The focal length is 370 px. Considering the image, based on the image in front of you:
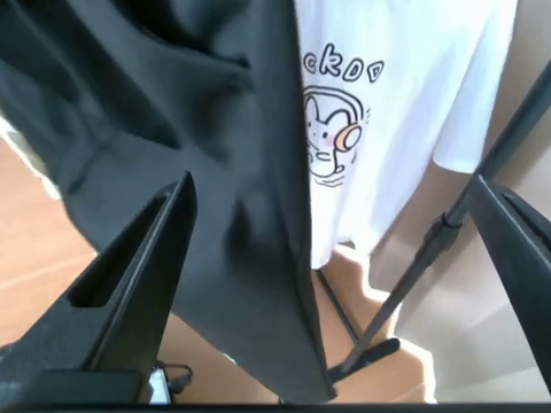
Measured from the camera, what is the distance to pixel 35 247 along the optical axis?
1.26m

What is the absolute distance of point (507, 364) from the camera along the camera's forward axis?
0.79 meters

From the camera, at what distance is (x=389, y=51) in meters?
0.52

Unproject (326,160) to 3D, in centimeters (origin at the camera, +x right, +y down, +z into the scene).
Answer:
(9.0, -8.3, 65.2)

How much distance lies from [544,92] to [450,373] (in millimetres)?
1016

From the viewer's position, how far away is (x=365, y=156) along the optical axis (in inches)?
26.58

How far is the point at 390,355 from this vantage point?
1.12 metres

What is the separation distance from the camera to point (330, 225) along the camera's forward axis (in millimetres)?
796

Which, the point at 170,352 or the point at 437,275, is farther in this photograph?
the point at 170,352

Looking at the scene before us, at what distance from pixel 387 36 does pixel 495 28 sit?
5.48 inches

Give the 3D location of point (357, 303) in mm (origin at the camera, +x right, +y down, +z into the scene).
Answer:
(278, 331, 1242)

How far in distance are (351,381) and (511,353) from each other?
46.7cm

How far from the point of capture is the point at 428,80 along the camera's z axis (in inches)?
21.89

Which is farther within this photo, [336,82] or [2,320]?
[2,320]

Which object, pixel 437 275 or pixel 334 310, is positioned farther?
pixel 334 310

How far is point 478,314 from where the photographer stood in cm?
84.6

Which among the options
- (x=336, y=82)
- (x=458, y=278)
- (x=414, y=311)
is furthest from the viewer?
(x=414, y=311)

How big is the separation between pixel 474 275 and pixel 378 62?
0.52m

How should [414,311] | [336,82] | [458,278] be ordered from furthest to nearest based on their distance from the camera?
1. [414,311]
2. [458,278]
3. [336,82]

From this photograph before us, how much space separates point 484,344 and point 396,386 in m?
0.33

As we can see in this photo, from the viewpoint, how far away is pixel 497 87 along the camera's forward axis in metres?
0.51

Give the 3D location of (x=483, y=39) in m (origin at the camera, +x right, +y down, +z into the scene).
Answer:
(0.283, -0.228, 0.478)

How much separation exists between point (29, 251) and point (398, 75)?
126.2 cm
